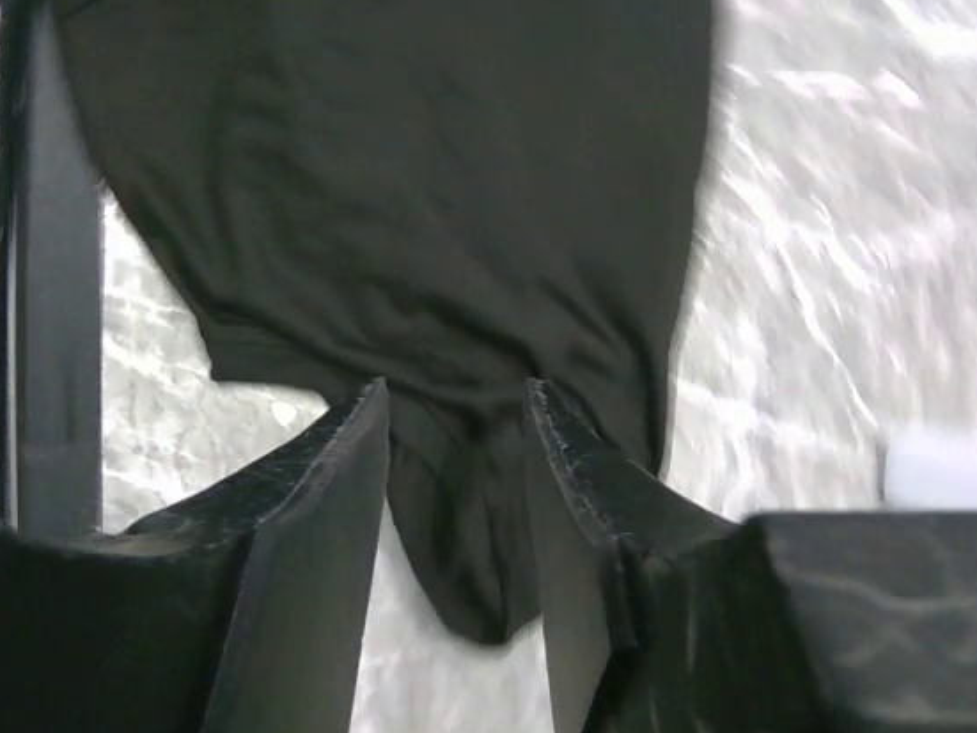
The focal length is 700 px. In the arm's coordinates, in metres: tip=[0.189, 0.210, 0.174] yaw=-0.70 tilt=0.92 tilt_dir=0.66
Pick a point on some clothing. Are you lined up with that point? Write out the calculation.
Clothing: at (396, 118)
Spot straight below the gripper: (371, 358)
Offset right in the picture ≈ 0.010 m
Offset up in the picture ≈ 0.104 m
Picture right, in the arm's axes = (cos(yaw), sin(yaw)) = (cos(-0.70), sin(-0.70)) = (0.765, -0.644)
Picture up, in the arm's axes = (-sin(yaw), cos(yaw)) = (0.644, 0.765)
Move = offset right × picture right + offset up × picture up = 0.010 × (0.765, -0.644) + 0.104 × (0.644, 0.765) = (0.075, 0.073) m
Target = tip + move = (0.189, 0.210) + (0.075, 0.073) = (0.264, 0.283) m
Distance to move = √(0.075² + 0.073²) = 0.105 m
Lined up (within 0.02 m)? 0.105 ≥ 0.02, so no
